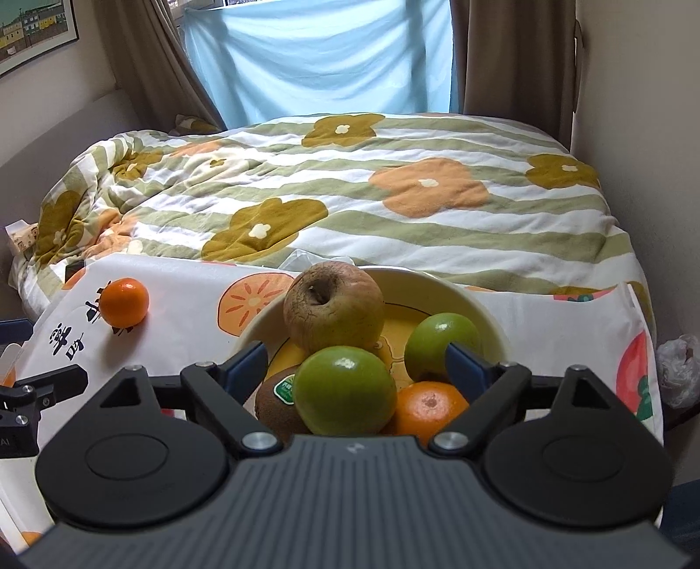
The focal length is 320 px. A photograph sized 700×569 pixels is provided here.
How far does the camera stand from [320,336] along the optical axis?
0.21 metres

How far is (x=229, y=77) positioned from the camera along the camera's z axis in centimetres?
139.8

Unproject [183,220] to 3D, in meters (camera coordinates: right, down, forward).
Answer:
(-0.491, -0.138, 0.848)

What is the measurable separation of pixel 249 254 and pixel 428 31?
123.7 centimetres

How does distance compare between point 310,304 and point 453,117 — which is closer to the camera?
point 310,304

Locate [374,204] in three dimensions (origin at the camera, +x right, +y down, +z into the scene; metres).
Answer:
(0.047, -0.144, 0.727)

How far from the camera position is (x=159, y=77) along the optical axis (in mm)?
1309

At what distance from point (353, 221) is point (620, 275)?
1.822 ft

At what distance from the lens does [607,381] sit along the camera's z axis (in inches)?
7.56

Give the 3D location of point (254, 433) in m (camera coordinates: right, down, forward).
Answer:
(-0.021, 0.035, 0.060)

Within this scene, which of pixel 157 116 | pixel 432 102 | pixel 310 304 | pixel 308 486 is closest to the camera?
pixel 308 486

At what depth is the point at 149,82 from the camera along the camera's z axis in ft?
4.29

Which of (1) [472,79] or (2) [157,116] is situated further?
(2) [157,116]

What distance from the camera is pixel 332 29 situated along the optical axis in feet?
3.89

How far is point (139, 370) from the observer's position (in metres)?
0.08

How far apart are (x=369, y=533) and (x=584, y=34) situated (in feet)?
4.66

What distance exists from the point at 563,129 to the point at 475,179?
2.326 ft

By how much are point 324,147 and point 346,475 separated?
41.89 inches

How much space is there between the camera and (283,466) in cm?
5.0

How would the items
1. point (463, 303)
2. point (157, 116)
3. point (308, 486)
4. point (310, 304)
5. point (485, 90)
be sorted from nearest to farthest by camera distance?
point (308, 486)
point (310, 304)
point (463, 303)
point (485, 90)
point (157, 116)

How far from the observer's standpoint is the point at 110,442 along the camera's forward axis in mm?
45

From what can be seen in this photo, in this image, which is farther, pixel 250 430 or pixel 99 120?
pixel 99 120

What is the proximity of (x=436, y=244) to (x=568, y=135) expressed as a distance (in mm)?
988
